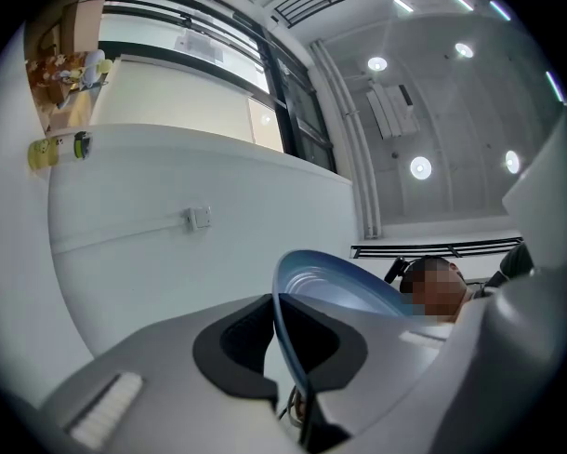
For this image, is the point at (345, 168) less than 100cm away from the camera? Nope.
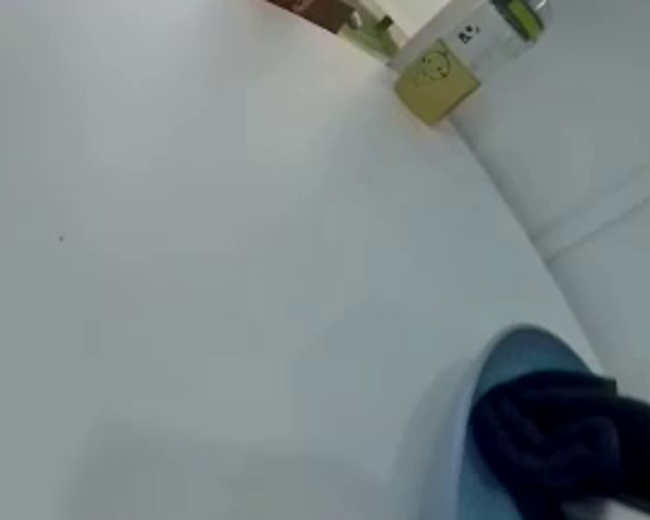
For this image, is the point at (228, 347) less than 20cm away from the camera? Yep.
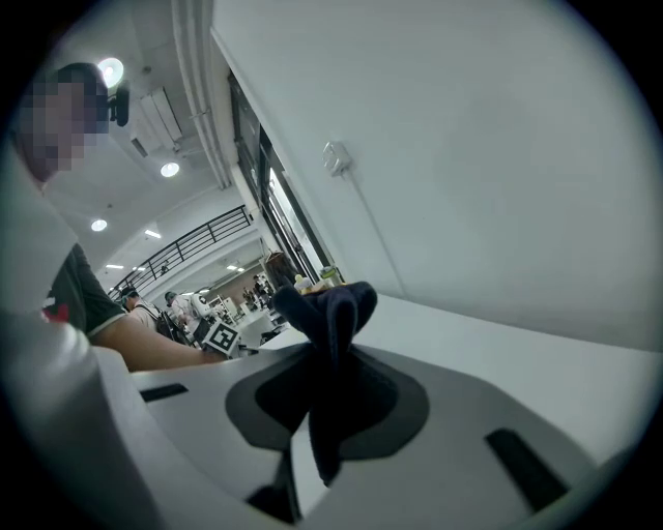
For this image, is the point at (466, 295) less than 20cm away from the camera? Nope.
